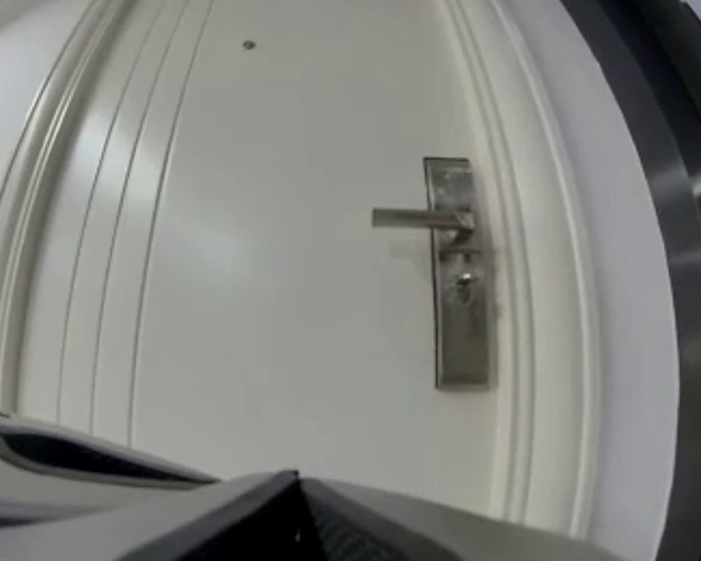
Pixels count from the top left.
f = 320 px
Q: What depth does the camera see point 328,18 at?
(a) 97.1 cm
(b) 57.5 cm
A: (b) 57.5 cm
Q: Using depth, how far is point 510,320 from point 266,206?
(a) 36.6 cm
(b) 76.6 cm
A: (a) 36.6 cm
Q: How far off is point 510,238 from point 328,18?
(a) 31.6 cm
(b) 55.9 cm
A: (b) 55.9 cm
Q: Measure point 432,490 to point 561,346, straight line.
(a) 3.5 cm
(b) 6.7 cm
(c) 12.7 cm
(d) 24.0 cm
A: (d) 24.0 cm
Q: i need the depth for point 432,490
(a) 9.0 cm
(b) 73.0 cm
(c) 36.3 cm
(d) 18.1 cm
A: (c) 36.3 cm
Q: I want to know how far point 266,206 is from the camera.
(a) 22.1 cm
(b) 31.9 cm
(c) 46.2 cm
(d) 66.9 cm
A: (c) 46.2 cm
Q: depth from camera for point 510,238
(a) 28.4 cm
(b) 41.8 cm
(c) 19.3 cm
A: (b) 41.8 cm
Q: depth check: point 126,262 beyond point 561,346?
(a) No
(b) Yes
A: (b) Yes
